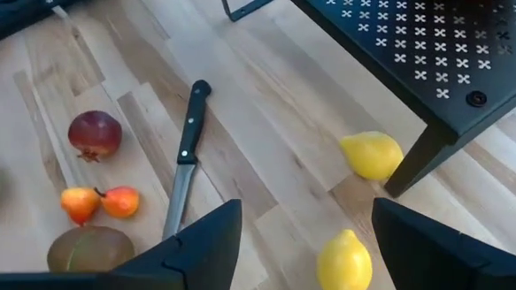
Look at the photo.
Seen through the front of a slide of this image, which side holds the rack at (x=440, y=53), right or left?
right
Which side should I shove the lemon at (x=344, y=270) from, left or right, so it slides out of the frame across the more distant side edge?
right
